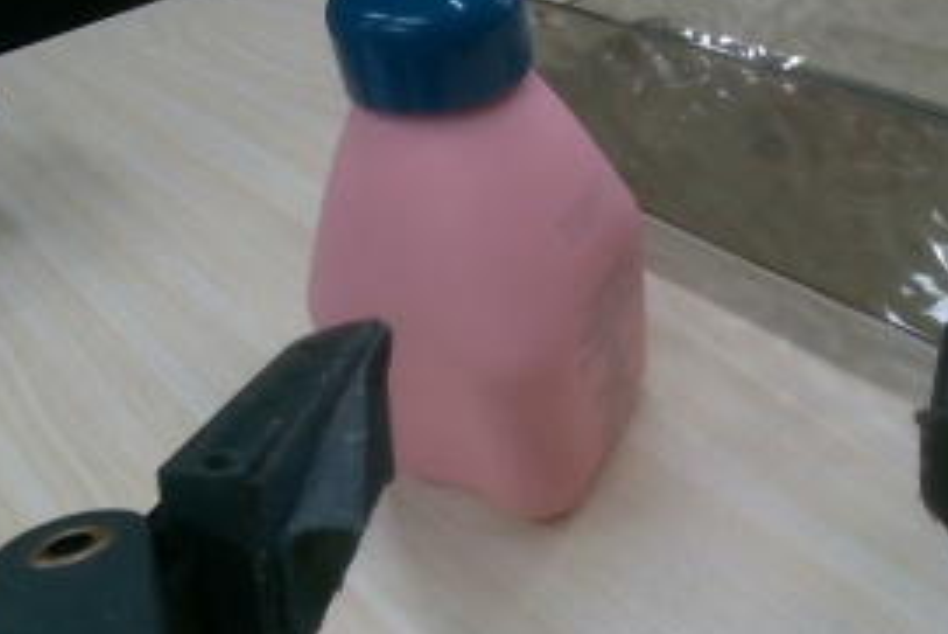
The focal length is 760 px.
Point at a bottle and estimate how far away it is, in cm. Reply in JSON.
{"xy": [480, 225], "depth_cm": 14.8}
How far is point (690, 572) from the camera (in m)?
0.193
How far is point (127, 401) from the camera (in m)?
0.251
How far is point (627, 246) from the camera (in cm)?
18.2
